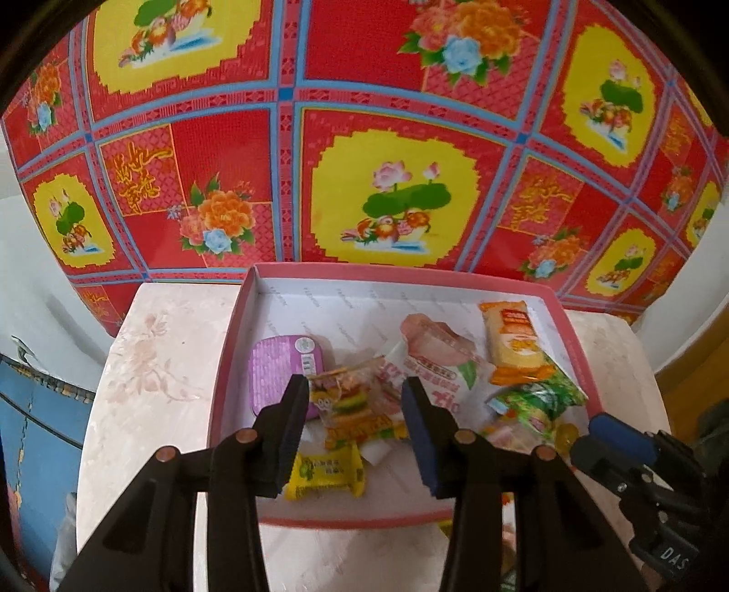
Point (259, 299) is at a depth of 0.22 meters.
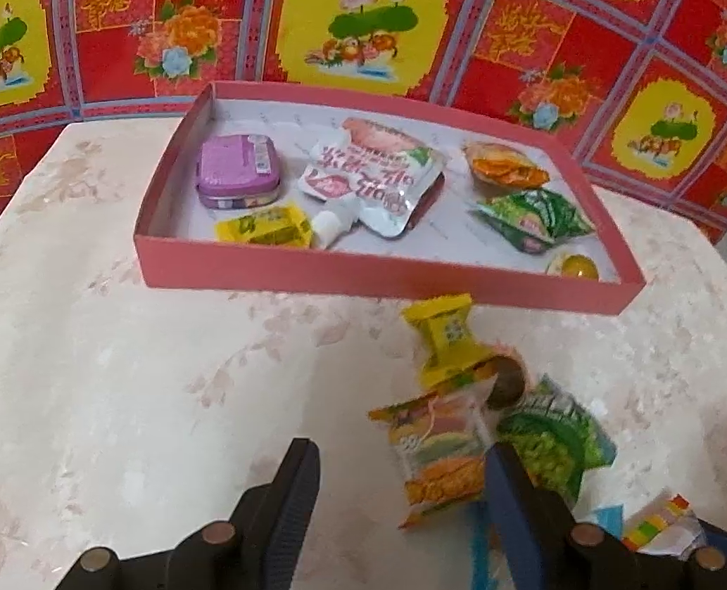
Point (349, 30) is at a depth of 0.26 meters.
